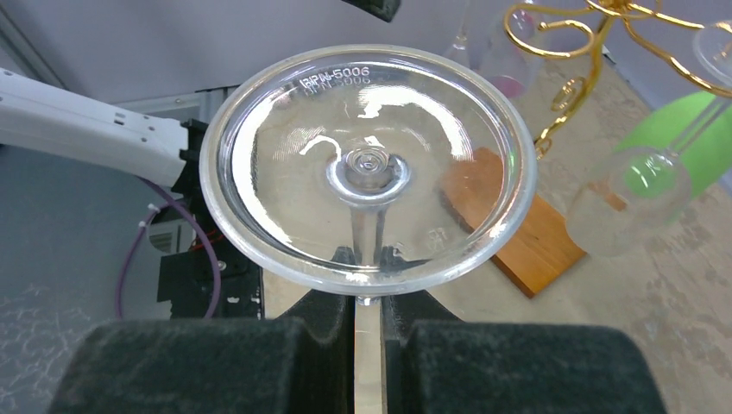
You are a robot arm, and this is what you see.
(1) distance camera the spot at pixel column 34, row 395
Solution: Roughly 41 centimetres
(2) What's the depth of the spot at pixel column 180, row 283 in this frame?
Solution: Roughly 48 centimetres
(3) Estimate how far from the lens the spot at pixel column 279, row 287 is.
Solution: Roughly 49 centimetres
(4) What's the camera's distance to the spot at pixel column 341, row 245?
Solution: Roughly 7 centimetres
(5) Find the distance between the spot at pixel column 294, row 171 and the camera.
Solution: Roughly 8 centimetres
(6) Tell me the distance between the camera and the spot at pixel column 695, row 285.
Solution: Roughly 48 centimetres
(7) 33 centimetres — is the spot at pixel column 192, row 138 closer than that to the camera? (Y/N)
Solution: N
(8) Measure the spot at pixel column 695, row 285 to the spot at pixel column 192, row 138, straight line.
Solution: Roughly 65 centimetres
